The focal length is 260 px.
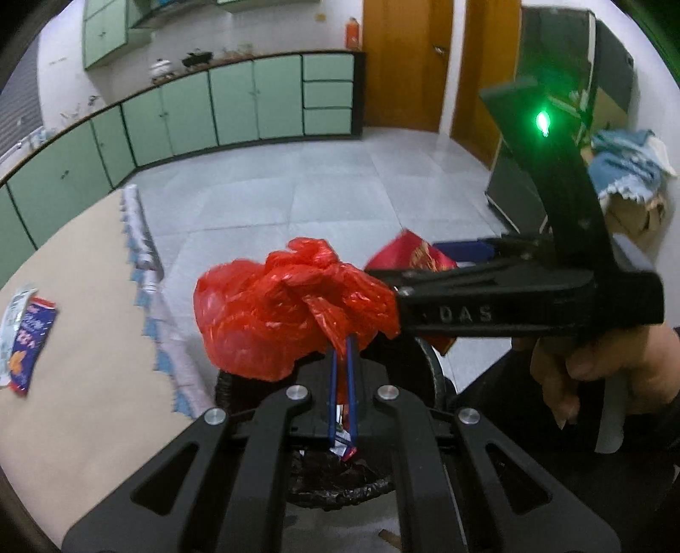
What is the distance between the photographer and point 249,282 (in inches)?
4.77

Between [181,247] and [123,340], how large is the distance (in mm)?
1053

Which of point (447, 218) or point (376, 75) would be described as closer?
point (447, 218)

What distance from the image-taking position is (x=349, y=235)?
1078mm

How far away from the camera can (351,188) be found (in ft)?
4.481

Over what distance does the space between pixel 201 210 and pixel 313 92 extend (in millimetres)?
1257

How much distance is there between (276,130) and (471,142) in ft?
6.272

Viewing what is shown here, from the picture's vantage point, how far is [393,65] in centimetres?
187.3

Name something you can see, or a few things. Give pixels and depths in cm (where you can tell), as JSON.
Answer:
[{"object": "tan counter", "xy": [85, 383]}, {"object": "crumpled red plastic bag", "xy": [281, 315], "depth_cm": 11.3}]

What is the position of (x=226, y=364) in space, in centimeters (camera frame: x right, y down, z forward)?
(-6.0, 4.4, 12.1)

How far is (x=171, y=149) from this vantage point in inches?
69.80

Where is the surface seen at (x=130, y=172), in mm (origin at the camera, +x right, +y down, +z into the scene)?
(-2001, -1005, 1708)

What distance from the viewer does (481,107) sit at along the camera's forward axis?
185.4 centimetres

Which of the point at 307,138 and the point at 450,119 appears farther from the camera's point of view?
the point at 450,119

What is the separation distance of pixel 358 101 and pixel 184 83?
1.440m

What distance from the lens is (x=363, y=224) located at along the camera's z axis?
1134 millimetres

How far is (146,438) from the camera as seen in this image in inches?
3.93

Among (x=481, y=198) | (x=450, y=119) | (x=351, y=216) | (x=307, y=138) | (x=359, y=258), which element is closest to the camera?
(x=359, y=258)
